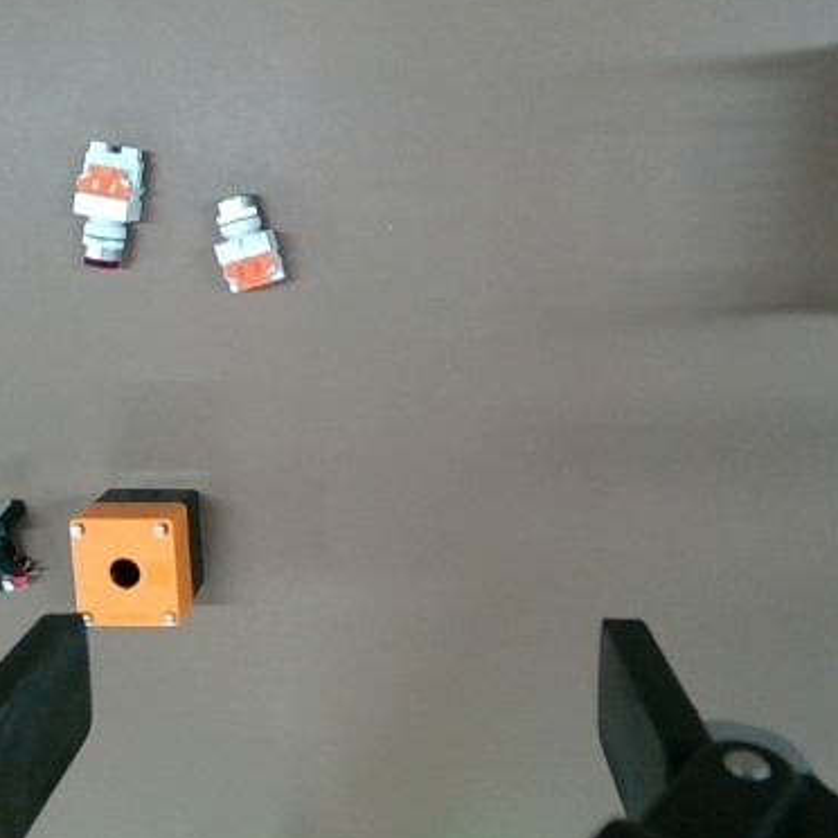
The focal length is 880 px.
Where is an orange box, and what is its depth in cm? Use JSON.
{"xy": [138, 537], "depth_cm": 58.3}
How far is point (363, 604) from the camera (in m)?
0.645
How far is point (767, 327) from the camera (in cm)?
59.7
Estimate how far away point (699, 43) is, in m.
0.571
